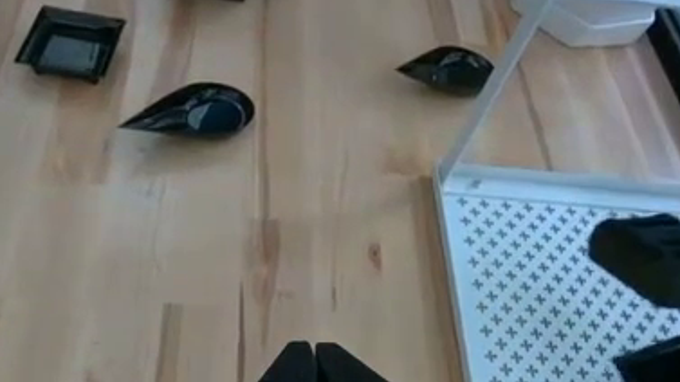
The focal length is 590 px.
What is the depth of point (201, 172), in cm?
38.6
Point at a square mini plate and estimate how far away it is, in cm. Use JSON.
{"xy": [71, 40], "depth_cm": 41.8}
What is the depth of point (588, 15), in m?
0.482
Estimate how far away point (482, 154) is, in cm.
42.7
